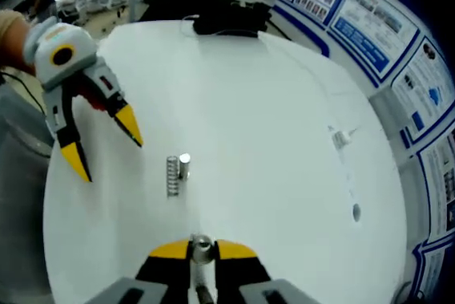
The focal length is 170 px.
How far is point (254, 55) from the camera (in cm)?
39.5
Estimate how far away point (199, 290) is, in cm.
16.2
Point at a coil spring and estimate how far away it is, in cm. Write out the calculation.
Position in the image: (171, 163)
Endpoints: (173, 156), (173, 196)
Span in the image = 196 - 156 = 40 px
Actual span ≈ 5.4 cm
Depth = focal length × actual span / span in the image = 170 × 5.4 / 40 = 23.0 cm
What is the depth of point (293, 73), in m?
0.397
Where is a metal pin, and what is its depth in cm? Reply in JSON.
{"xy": [186, 157], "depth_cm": 17.6}
